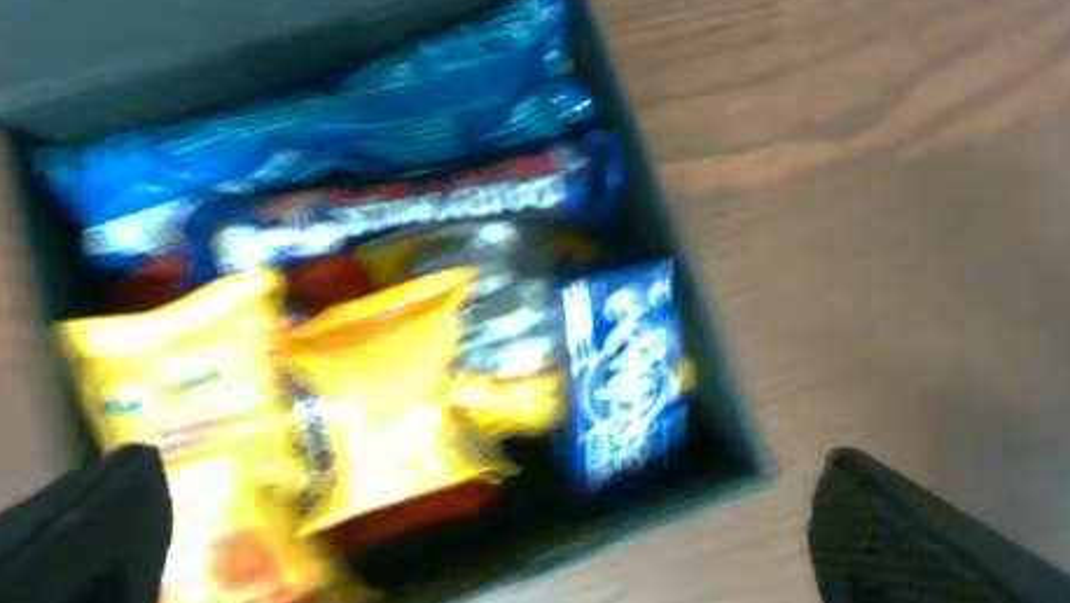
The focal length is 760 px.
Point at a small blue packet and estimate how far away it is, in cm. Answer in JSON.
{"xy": [622, 435], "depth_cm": 24.3}
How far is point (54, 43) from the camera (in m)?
0.235
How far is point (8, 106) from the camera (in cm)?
22.7
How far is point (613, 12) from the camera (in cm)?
34.4
